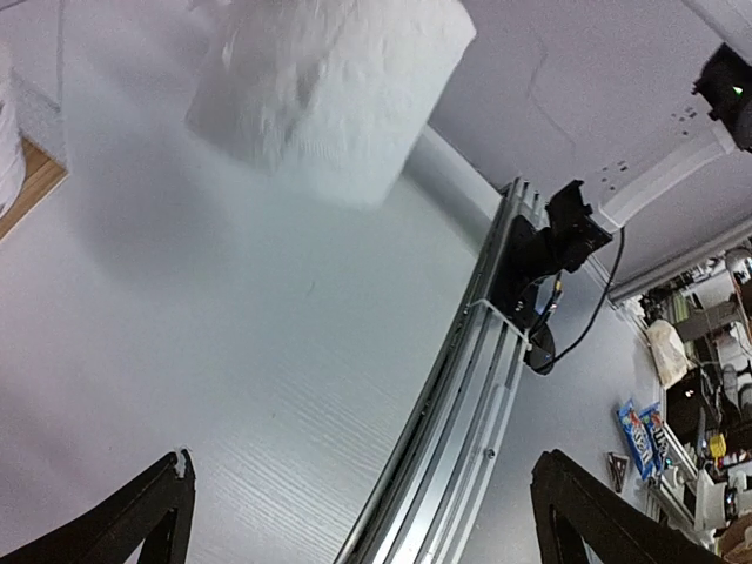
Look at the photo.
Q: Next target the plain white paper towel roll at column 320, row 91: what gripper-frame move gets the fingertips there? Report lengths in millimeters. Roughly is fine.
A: Left 18 millimeters, up 91 millimeters, forward 105 millimeters.
